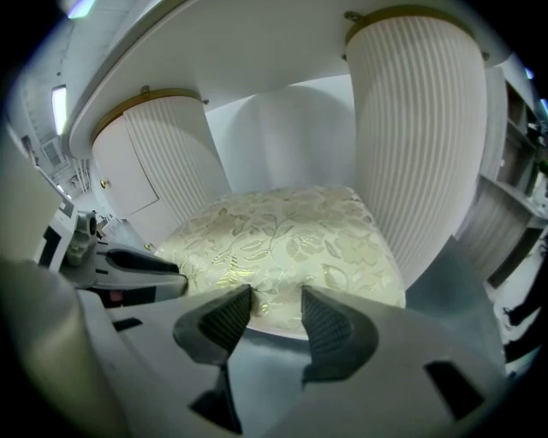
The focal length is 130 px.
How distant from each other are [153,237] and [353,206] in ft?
1.61

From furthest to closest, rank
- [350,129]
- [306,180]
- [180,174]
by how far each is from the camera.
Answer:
[306,180]
[350,129]
[180,174]

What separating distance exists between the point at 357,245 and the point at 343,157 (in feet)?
1.77

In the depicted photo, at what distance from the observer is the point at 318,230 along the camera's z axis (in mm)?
132

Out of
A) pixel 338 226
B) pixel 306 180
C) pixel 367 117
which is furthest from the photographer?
pixel 306 180

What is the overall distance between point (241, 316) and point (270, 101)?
0.69 m

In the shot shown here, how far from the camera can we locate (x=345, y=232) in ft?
0.41

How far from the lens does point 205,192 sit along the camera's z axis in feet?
1.12

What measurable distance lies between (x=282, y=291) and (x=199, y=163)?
0.37 meters

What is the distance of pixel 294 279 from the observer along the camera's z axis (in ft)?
0.35

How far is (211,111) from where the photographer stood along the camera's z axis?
1.655 ft

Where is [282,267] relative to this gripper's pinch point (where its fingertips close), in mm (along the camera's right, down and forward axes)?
(16, -10, 8)

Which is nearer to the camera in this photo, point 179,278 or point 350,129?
point 179,278

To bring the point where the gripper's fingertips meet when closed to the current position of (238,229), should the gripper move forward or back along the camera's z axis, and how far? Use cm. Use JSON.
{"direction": "forward", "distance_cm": 4.7}

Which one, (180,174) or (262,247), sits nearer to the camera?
(262,247)

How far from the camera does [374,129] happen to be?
16.0 centimetres

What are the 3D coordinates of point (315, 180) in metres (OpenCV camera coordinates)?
(0.208, -0.200, 0.596)

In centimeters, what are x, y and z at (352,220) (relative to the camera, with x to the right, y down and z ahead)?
(9.0, -0.1, 13.3)

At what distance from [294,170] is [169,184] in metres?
0.51

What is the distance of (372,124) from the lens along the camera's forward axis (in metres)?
0.16

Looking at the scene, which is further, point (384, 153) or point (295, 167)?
point (295, 167)

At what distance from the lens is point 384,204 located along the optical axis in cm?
19.6

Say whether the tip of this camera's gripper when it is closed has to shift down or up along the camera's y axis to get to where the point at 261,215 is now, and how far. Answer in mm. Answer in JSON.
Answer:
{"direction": "up", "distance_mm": 60}

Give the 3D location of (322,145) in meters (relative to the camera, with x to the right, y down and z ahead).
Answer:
(0.215, -0.328, 0.495)

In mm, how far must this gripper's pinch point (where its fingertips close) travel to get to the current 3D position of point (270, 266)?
15

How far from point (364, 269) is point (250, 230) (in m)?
0.13

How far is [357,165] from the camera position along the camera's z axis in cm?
24.9
